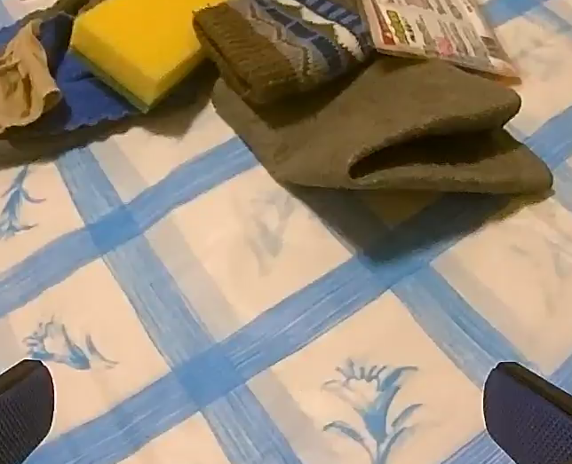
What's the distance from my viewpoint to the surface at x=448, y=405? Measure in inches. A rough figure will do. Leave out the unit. 12
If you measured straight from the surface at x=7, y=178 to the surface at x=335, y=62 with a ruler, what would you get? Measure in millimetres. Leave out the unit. 231
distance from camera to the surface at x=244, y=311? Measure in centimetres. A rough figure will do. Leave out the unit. 34
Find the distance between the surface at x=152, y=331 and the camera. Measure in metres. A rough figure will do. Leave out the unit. 0.34
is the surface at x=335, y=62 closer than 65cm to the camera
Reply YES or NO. YES.
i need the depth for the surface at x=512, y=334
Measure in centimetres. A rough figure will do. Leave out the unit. 31
